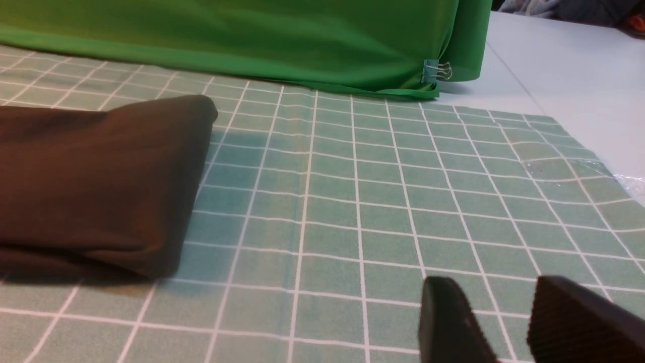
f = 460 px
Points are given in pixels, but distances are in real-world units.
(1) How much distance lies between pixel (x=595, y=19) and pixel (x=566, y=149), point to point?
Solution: 85.3 cm
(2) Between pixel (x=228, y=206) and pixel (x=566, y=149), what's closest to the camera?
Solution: pixel (x=228, y=206)
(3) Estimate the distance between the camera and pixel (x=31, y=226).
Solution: 30.8 cm
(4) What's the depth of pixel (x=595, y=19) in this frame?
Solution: 119.3 cm
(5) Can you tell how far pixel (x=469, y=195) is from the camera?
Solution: 45.1 cm
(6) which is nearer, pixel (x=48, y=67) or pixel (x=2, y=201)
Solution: pixel (x=2, y=201)
